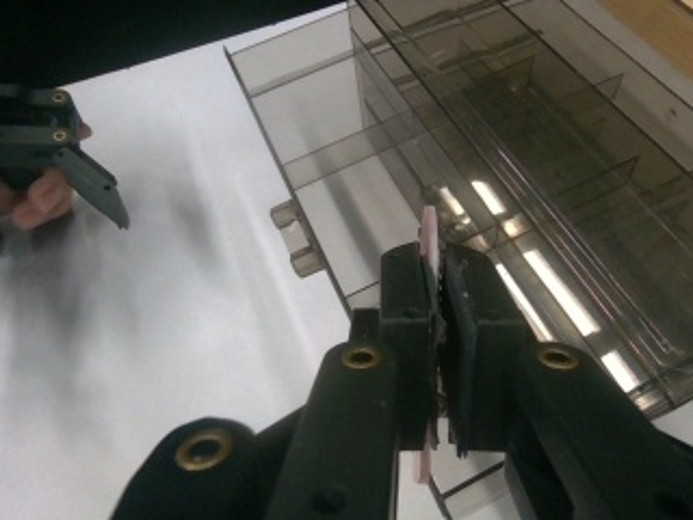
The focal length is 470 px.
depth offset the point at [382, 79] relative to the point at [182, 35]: -0.204 meters.
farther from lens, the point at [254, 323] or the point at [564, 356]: The point at [254, 323].
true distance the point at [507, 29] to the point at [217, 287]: 0.228 meters.
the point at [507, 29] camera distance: 0.268 meters.
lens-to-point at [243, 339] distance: 0.264 meters.
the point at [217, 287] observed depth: 0.284 meters.
